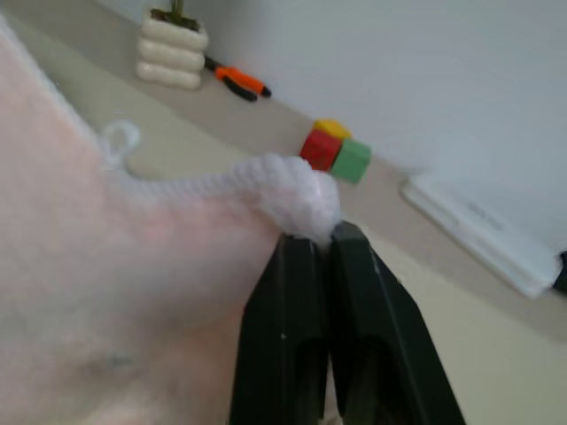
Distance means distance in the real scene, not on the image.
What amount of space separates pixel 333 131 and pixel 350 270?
416 mm

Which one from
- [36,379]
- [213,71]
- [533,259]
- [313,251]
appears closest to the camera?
[313,251]

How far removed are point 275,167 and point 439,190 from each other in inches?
17.07

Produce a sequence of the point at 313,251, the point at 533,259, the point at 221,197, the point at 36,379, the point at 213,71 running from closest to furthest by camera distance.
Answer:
the point at 313,251 < the point at 221,197 < the point at 36,379 < the point at 533,259 < the point at 213,71

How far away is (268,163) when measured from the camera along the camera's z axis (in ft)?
0.300

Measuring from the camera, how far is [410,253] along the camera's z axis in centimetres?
38.2

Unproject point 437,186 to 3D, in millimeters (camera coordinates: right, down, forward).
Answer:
(212, -36, 472)

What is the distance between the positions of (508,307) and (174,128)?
1.365 feet

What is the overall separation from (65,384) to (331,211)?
13.4 cm

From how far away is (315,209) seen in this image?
3.15 inches

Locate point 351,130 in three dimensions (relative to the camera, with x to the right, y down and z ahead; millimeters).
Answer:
(111, -129, 549)

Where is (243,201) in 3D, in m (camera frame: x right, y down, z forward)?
(-0.010, -0.003, 0.095)

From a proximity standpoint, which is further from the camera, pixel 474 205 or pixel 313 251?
pixel 474 205

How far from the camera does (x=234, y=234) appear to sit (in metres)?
0.097

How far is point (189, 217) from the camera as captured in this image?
0.107 meters

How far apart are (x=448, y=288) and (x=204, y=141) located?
0.309 m

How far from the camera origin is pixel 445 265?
0.391 metres

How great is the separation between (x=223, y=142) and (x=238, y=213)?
0.336 m

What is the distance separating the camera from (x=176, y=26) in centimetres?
44.4

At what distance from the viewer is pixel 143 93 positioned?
440mm

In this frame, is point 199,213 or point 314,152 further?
point 314,152

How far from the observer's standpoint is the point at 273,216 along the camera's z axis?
0.285 feet

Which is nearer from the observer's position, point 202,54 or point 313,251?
point 313,251
